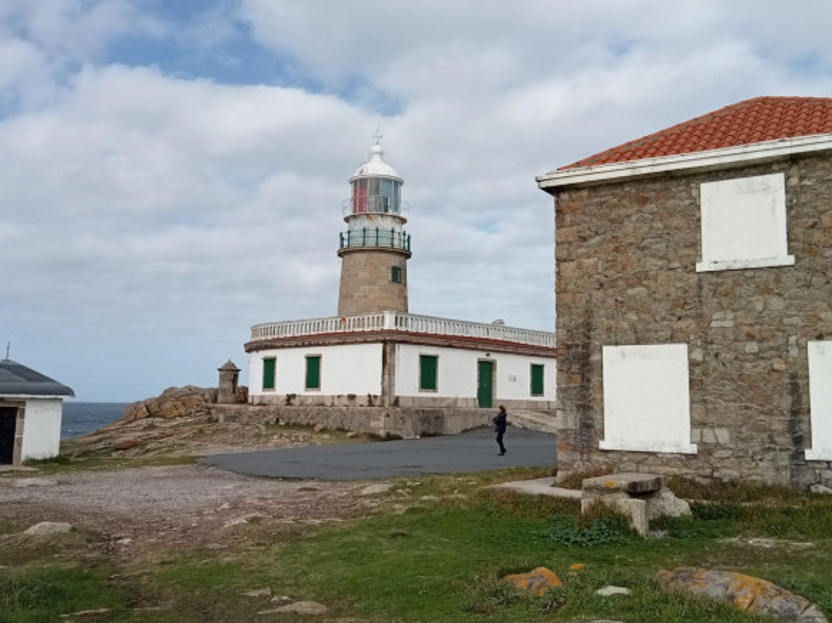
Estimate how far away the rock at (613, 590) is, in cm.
584.4
